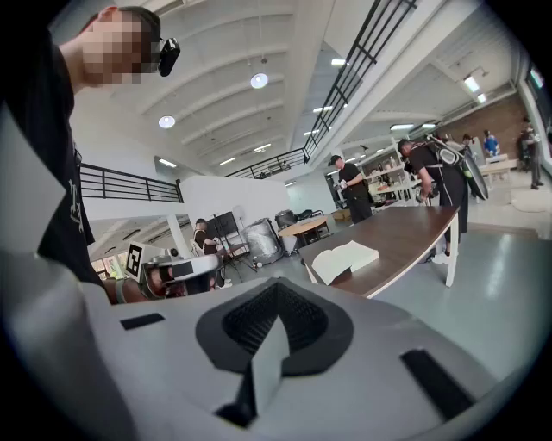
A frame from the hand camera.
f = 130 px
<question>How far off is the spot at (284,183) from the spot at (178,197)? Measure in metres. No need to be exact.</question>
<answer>4.4 m</answer>
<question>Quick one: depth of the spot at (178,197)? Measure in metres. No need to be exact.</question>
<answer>4.5 m</answer>
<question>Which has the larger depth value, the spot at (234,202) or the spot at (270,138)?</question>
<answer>the spot at (270,138)</answer>
